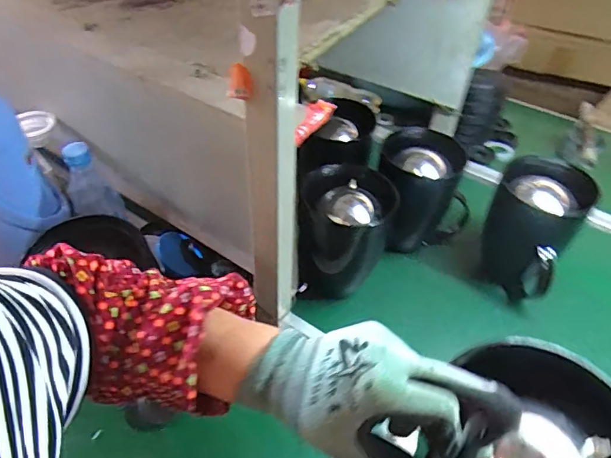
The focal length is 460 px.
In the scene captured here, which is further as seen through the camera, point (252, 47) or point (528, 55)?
point (528, 55)

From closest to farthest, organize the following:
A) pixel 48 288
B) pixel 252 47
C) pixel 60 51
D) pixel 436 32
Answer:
1. pixel 48 288
2. pixel 252 47
3. pixel 60 51
4. pixel 436 32

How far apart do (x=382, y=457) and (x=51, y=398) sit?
8.39 inches

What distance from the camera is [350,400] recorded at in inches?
10.95

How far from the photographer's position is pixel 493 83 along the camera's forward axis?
0.980 meters

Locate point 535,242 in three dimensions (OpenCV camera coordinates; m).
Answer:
(0.326, 0.020, 0.663)

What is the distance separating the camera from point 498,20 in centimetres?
161.6

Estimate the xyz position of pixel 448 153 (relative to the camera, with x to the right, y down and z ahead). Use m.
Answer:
(0.237, -0.125, 0.774)

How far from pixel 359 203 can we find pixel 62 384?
446mm

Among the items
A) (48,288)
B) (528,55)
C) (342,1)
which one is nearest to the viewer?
(48,288)

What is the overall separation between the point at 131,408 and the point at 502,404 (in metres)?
0.455

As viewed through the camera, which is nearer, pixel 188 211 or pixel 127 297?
pixel 127 297

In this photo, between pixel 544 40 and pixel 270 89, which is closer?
pixel 270 89

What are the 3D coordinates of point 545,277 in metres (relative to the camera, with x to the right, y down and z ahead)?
(0.345, 0.070, 0.672)

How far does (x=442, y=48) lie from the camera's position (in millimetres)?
892

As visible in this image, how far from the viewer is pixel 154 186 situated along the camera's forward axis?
0.746m

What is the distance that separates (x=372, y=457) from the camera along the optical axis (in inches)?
11.42

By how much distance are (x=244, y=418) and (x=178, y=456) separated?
0.289 ft

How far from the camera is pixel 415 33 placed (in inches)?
34.62

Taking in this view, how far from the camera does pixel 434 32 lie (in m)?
0.867

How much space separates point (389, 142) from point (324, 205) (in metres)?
0.168

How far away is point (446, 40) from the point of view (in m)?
0.874

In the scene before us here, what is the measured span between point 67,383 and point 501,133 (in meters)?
1.044
